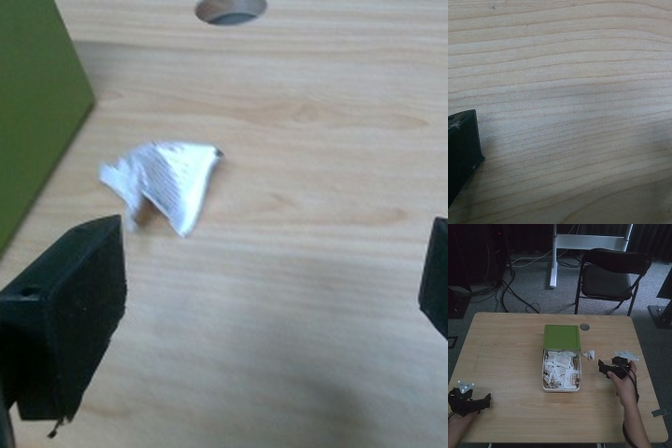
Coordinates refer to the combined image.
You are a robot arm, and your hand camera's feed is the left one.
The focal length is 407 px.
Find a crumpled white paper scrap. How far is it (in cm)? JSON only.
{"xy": [165, 184], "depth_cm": 17.1}
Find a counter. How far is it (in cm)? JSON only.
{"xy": [361, 140], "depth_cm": 19.5}
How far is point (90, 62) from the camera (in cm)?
25.6
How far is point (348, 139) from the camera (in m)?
0.20
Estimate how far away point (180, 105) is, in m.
0.22
